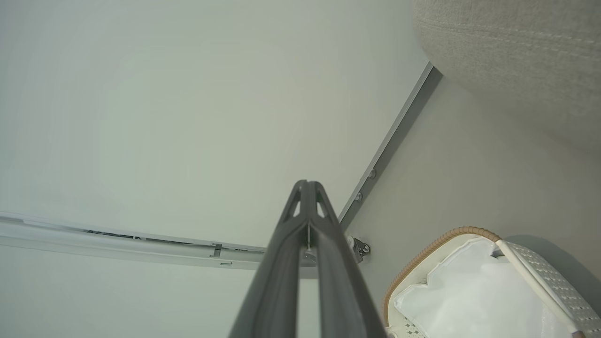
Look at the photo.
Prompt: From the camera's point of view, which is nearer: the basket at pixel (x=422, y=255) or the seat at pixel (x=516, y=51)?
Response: the seat

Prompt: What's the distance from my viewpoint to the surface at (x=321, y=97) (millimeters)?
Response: 620 mm

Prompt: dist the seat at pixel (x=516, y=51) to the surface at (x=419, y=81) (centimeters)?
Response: 50.6 cm

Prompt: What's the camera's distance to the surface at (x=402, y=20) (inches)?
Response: 21.2 in

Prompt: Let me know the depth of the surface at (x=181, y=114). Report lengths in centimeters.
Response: 59.2 cm

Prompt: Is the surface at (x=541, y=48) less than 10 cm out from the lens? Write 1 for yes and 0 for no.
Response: 0

